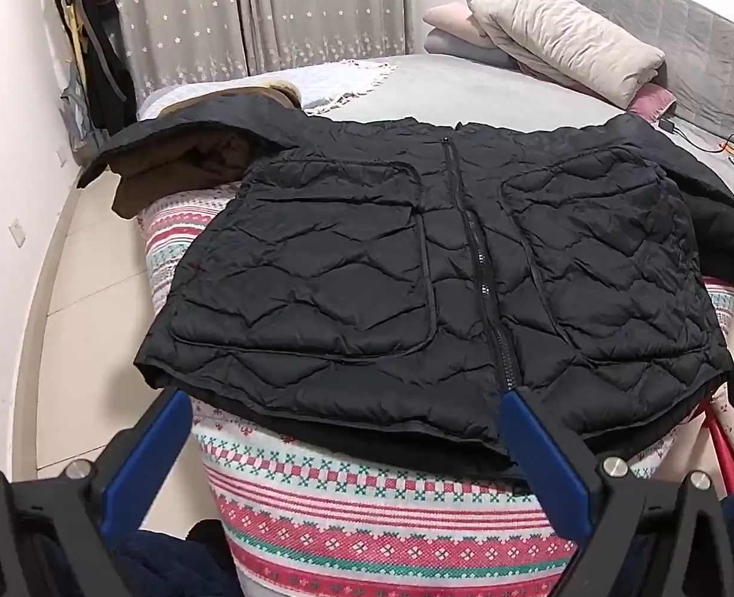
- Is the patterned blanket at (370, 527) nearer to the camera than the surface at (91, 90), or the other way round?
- The patterned blanket at (370, 527)
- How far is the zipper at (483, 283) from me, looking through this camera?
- 31.1 centimeters
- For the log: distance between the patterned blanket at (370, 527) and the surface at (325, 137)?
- 53.6 centimeters
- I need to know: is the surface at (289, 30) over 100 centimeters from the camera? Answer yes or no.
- Yes
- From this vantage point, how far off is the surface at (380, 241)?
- 34.1 centimeters
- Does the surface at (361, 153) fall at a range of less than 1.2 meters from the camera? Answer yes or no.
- Yes
